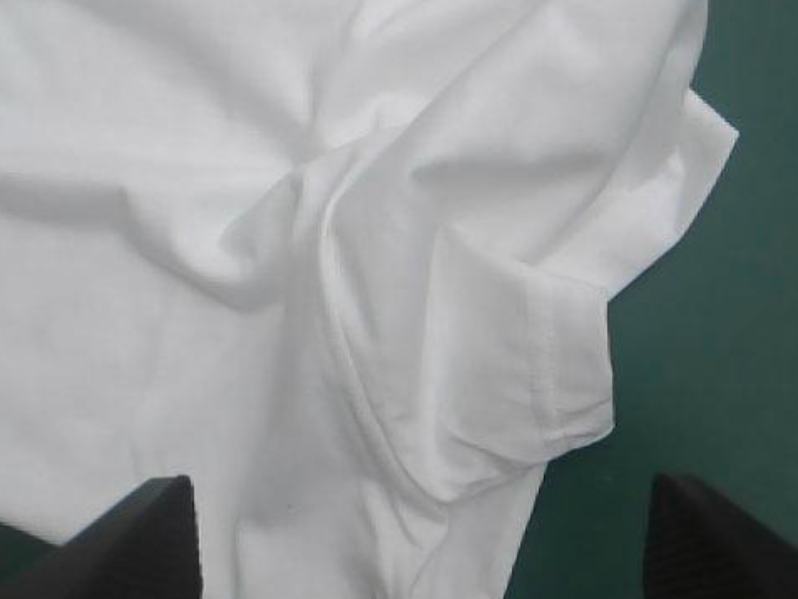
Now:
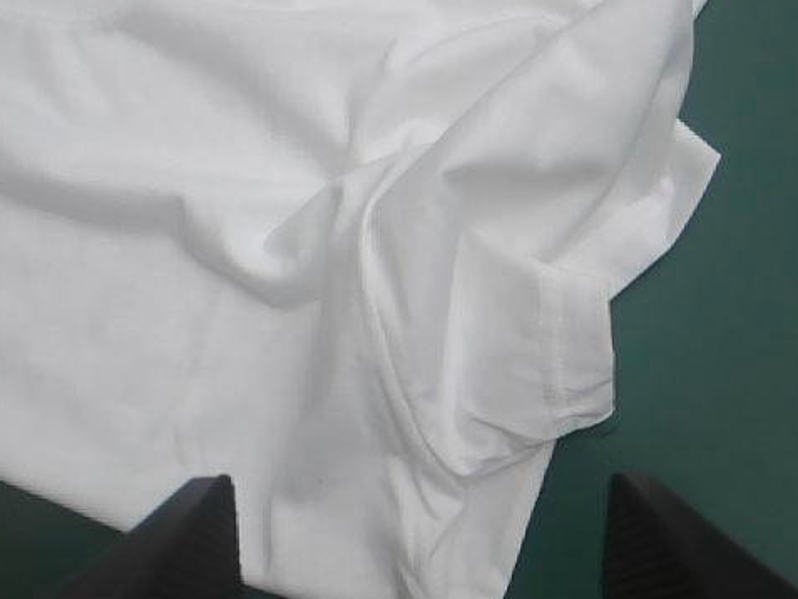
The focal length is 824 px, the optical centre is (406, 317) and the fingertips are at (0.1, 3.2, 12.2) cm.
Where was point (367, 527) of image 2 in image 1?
[341, 554]
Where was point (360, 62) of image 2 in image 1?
[322, 28]
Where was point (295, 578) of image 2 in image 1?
out of view
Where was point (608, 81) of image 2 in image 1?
[604, 58]
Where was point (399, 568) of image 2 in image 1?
out of view
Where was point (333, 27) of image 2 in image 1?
out of view
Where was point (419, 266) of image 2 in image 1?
[386, 278]
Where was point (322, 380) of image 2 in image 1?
[285, 398]
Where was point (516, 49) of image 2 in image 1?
[503, 9]
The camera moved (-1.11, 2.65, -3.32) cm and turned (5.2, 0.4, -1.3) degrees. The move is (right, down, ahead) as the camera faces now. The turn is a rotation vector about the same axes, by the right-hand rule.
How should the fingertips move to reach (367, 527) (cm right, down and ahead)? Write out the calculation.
Same point in image 1: (341, 554)
Lens distortion: small
Without the rotation = (341, 554) rotated by (-5.2, -0.4, 1.3) degrees = (327, 636)
Disparity in y = 636 - 527 = 109 px
Pixels from centre = 636 - 317 = 319 px
Depth = (focal length * move down - pixels from centre * move ahead) / disparity = (824 * 2.65 - 319 * (-3.32)) / 109 = (2183.6 - (-1059.08)) / 109 = 3242.68 / 109 = 29.7 cm
Right of the camera = (x - centre x) * depth / focal length = (367 - 406) * 29.7 / 824 = -1.4 cm
Down from the camera = (y - centre y) * depth / focal length = (527 - 317) * 29.7 / 824 = 7.6 cm
Offset = (right, down, depth) - fingertips = (-1.4, 7.6, 29.7) - (0.1, 3.2, 12.2) = (-1.5, 4.4, 17.5) cm
Between the fingers? no
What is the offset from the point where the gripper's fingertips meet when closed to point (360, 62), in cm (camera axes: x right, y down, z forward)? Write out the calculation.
Same point in image 1: (322, 28)
Lens distortion: small
Without the rotation = (322, 28) rotated by (-5.2, -0.4, 1.3) degrees = (324, 108)
Disparity in y = 108 - 62 = 46 px
Pixels from centre = 108 - 317 = -209 px
Depth = (focal length * move down - pixels from centre * move ahead) / disparity = (824 * 2.65 - (-209) * (-3.32)) / 46 = (2183.6 - 693.88) / 46 = 1489.72 / 46 = 32.4 cm
Right of the camera = (x - centre x) * depth / focal length = (360 - 406) * 32.4 / 824 = -1.8 cm
Down from the camera = (y - centre y) * depth / focal length = (62 - 317) * 32.4 / 824 = -10.0 cm
Offset = (right, down, depth) - fingertips = (-1.8, -10.0, 32.4) - (0.1, 3.2, 12.2) = (-1.9, -13.2, 20.2) cm
Between the fingers? no
